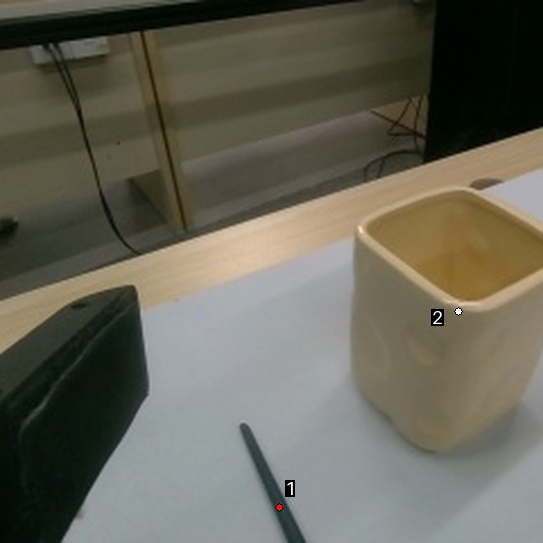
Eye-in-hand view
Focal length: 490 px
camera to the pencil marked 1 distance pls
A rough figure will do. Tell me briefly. It's roughly 24 centimeters from the lens.
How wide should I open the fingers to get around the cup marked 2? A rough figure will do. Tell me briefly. Somewhere near 10 centimeters.
